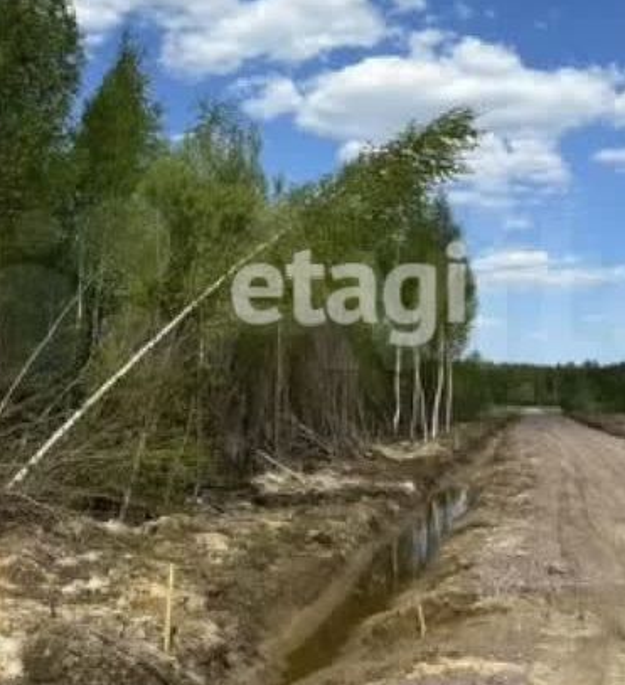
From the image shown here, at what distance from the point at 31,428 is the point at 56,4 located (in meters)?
6.37

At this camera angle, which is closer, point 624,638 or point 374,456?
point 624,638

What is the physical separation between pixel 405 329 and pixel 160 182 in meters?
25.7

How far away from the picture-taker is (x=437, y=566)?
17155mm

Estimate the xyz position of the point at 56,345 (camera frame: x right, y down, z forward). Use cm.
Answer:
(-458, 5, 2013)

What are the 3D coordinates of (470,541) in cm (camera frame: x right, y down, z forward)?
(268, 335, 1886)

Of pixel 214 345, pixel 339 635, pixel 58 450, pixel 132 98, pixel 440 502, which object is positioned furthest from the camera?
pixel 440 502

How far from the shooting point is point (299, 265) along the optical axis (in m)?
18.2

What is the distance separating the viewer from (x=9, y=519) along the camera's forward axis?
14.2 metres

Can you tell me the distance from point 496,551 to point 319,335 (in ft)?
49.5

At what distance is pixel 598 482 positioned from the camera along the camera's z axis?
3024cm

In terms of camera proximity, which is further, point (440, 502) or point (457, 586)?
point (440, 502)

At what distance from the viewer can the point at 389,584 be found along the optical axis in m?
16.7

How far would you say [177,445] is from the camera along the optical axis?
709 inches

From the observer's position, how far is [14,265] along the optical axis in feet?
65.8

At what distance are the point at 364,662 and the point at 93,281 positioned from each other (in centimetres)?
1099

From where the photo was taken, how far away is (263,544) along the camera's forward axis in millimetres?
16380

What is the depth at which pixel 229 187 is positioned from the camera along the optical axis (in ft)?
66.9

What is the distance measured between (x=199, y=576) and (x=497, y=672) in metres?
4.78

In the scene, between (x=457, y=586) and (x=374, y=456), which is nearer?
(x=457, y=586)

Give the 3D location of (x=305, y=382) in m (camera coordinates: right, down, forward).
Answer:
(-0.19, 1.14, 31.54)

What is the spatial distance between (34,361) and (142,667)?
980 cm

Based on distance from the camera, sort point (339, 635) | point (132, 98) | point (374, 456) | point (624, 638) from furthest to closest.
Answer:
point (374, 456), point (132, 98), point (339, 635), point (624, 638)
